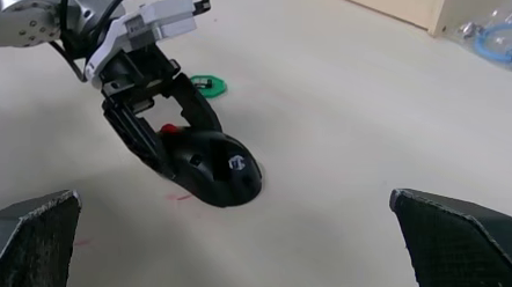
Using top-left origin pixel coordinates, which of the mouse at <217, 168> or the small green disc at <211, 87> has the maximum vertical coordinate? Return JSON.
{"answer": "the mouse"}

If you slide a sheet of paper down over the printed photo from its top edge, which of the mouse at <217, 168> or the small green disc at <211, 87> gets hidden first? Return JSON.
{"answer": "the small green disc"}

